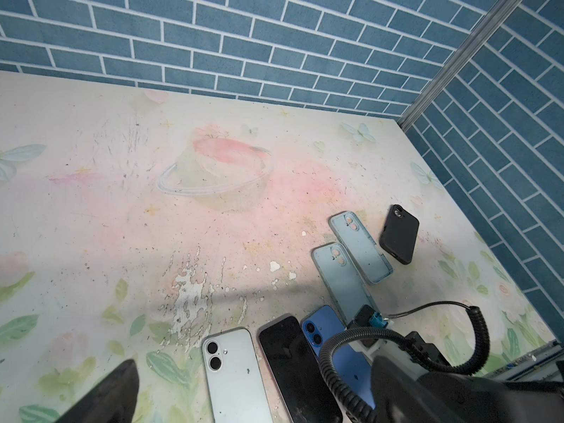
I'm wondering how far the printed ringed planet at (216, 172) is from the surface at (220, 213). 10 centimetres
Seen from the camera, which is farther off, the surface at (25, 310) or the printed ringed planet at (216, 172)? the printed ringed planet at (216, 172)
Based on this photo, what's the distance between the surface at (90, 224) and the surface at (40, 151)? 17 centimetres
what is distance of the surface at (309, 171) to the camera 60 centimetres
